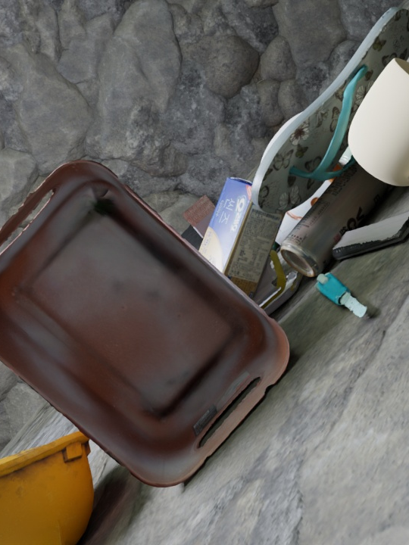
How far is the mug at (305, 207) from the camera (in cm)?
85.8
